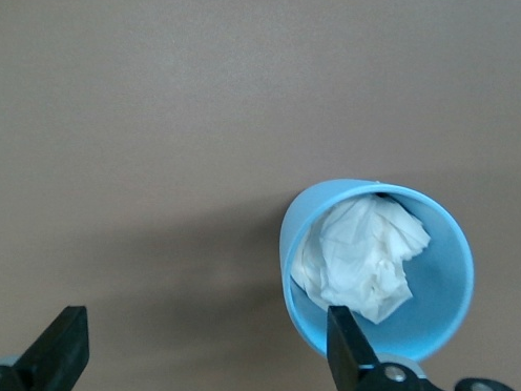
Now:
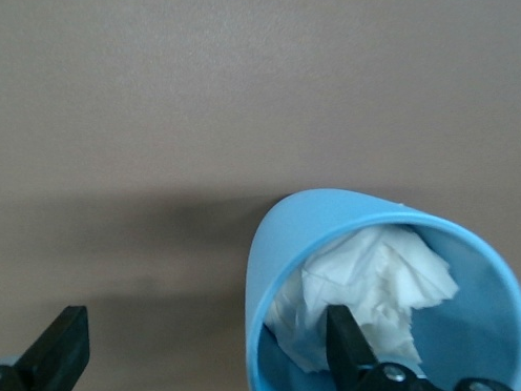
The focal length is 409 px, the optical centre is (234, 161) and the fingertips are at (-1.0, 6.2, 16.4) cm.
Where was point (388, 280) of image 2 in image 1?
[384, 242]
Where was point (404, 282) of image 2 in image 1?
[395, 239]
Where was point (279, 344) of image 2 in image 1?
[309, 297]
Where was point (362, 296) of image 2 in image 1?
[366, 253]
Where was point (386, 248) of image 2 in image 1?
[378, 217]
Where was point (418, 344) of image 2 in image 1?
[410, 285]
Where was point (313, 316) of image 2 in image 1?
[333, 270]
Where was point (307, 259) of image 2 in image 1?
[321, 228]
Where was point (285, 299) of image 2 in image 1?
[309, 262]
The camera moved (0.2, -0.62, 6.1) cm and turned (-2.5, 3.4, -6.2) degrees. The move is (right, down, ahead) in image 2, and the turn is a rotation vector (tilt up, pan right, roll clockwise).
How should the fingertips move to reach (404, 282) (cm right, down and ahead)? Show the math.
Same point in image 1: (395, 239)
Lens distortion: small
With the camera's turn undone = (395, 239) rotated by (2.5, -3.4, 6.2) degrees = (358, 234)
Shift in y = 234 - 282 = -48 px
Pixels from centre = 234 - 161 = 73 px
Depth = (focal length · move down - pixels from centre · move ahead) / shift = (409 · (-0.62) - 73 · 6.1) / (-48) = (-253.58 - 445.3) / (-48) = -698.88 / (-48) = 14.6 cm
Right of the camera = (x - centre x) · depth / focal length = (404 - 234) · 14.6 / 409 = 6.1 cm
Down from the camera = (y - centre y) · depth / focal length = (282 - 161) · 14.6 / 409 = 4.3 cm
From the fingertips = (right, down, depth) - fingertips = (6.1, 4.3, 14.6) - (-1.0, 6.2, 16.4) = (7.1, -1.9, -1.8) cm
Between the fingers? no
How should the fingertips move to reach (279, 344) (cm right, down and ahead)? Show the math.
Same point in image 1: (309, 297)
Lens distortion: small
With the camera's turn undone = (309, 297) rotated by (2.5, -3.4, 6.2) degrees = (270, 282)
Shift in y = 282 - 344 = -62 px
Pixels from centre = 282 - 161 = 121 px
Depth = (focal length · move down - pixels from centre · move ahead) / shift = (409 · (-0.62) - 121 · 6.1) / (-62) = (-253.58 - 738.1) / (-62) = -991.68 / (-62) = 16.0 cm
Right of the camera = (x - centre x) · depth / focal length = (279 - 234) · 16.0 / 409 = 1.8 cm
Down from the camera = (y - centre y) · depth / focal length = (344 - 161) · 16.0 / 409 = 7.2 cm
From the fingertips = (right, down, depth) - fingertips = (1.8, 7.2, 16.0) - (-1.0, 6.2, 16.4) = (2.8, 1.0, -0.4) cm
Between the fingers? maybe
